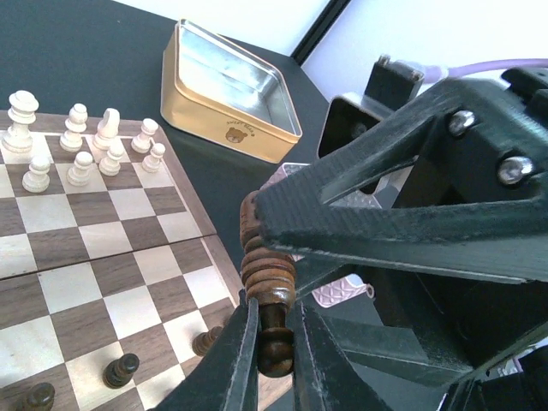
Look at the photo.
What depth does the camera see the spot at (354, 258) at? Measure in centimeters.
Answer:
7.8 centimetres.
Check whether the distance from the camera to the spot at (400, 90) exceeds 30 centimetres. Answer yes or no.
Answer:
No.
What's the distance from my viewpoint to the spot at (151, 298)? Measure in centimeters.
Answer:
23.9 centimetres.
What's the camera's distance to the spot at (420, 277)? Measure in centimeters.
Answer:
13.4 centimetres.
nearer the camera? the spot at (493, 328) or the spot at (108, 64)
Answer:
The spot at (493, 328).
